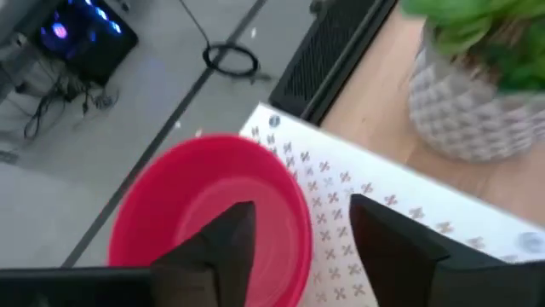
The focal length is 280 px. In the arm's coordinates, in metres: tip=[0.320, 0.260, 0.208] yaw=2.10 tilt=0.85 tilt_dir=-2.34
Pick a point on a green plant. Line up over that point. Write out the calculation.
Green plant: pixel (468, 21)
Going straight down, the gripper lands at: (326, 236)
Gap right in the image: about 0.112 m
Gap up in the image: about 0.135 m
Image right, in the arm's axes = (cos(yaw), sin(yaw)) = (cos(2.10), sin(2.10)) = (-0.505, 0.863)
Image up, in the arm's axes = (-sin(yaw), cos(yaw)) = (-0.863, -0.505)
Move = gap right * image right + gap up * image up = 0.112 * (-0.505, 0.863) + 0.135 * (-0.863, -0.505) = (-0.173, 0.028) m
Goal = tip + move = (0.320, 0.260) + (-0.173, 0.028) = (0.147, 0.288) m
Distance to move = sqrt((-0.173)^2 + 0.028^2) = 0.175 m
Lined up to begin with (within 0.02 m)? 0.175 >= 0.02, so no
